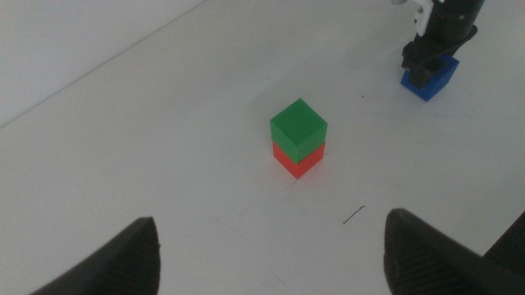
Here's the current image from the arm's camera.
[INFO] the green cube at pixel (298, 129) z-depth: 42.4 centimeters
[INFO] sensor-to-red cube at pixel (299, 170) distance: 48.5 centimeters
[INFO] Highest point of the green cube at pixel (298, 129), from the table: 11.4 centimeters
